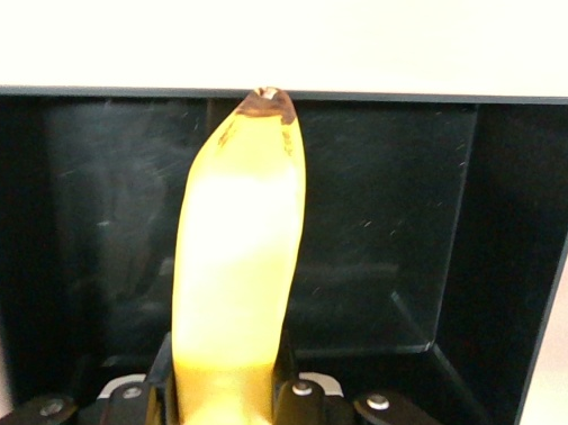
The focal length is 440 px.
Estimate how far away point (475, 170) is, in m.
0.324
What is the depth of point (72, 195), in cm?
31.0
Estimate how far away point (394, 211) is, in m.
0.337
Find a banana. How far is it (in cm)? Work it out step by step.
Position in the image: (236, 288)
Opposite edges: (174, 264), (291, 281)
Apparent span = √((291 − 174)² + (281 − 264)²) = 118 px
True span ≈ 3.5 cm
Distance from the camera = focal length × true span ÷ apparent span = 440 × 3.5 ÷ 118 = 13.1 cm
